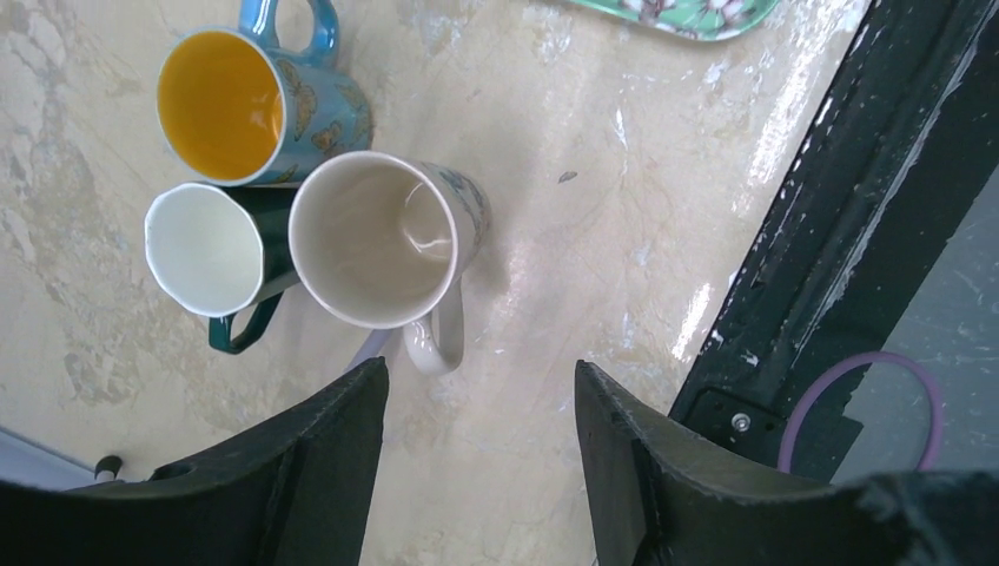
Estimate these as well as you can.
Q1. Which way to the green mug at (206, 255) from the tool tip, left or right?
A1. My answer: left.

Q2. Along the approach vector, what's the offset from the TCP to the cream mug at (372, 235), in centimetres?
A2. Still 16.7 cm.

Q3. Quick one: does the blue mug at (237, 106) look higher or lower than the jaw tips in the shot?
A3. The blue mug at (237, 106) is higher in the shot.

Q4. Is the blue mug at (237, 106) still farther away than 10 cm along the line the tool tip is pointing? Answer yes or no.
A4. Yes.

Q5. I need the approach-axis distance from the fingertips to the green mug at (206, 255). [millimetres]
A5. Roughly 150 mm ahead of the tips.

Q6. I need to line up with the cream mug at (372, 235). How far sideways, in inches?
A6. I'd say 3.1 in to the left.

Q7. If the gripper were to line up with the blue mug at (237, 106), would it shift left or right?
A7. Left, that's it.

